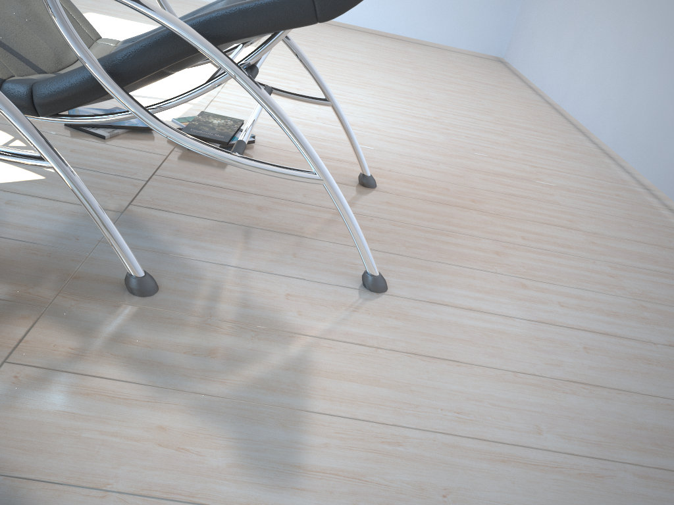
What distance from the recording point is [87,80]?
1439mm

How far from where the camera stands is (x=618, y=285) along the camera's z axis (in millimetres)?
2003

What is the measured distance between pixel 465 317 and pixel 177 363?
800 millimetres

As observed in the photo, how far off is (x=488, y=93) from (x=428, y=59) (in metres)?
1.02

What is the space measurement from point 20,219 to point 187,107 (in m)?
1.28

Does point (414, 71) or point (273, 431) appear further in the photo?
point (414, 71)

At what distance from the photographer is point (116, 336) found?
127 centimetres

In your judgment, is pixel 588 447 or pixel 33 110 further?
pixel 33 110

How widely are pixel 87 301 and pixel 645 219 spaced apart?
7.81ft

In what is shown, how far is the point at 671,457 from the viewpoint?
51.2 inches

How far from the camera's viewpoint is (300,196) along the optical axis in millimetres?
2115

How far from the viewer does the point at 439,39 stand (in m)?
5.95

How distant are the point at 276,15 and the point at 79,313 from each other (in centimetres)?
82

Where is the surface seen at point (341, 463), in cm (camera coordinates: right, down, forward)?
(1, 40, 110)

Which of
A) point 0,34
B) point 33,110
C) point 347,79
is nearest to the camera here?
point 33,110

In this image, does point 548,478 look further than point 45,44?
No

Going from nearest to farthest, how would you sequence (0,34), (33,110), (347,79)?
1. (33,110)
2. (0,34)
3. (347,79)

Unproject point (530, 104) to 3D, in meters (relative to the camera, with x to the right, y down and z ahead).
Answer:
(1.46, -1.11, 4.40)

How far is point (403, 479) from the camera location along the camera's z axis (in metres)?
1.10

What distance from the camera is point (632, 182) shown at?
3142 mm

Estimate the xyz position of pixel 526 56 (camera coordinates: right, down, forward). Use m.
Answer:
(1.73, -1.79, 5.33)

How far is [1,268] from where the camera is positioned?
140 centimetres

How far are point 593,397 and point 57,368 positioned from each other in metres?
1.22
